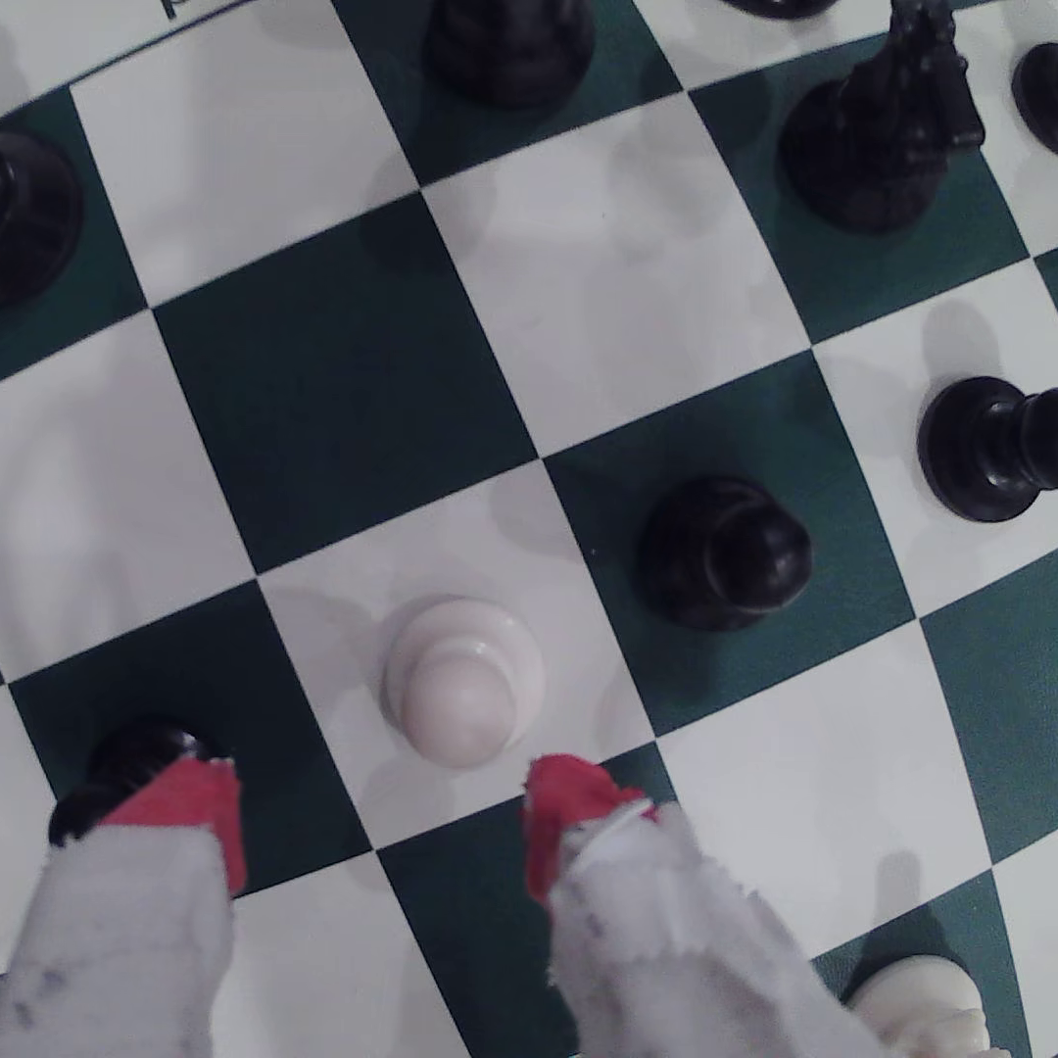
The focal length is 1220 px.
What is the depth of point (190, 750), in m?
0.143
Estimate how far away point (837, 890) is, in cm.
14.3
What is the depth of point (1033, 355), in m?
0.139
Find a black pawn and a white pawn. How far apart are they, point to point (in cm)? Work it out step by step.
Black pawn: pixel (1014, 446), depth ≈ 12.1 cm
White pawn: pixel (465, 677), depth ≈ 13.9 cm
Gap in the image plane ≈ 6.7 cm
Depth gap = 13.9 - 12.1 = 1.8 cm
Distance = sqrt(gap in the image plane^2 + depth gap^2) = sqrt(6.7^2 + 1.8^2) = 6.9 cm
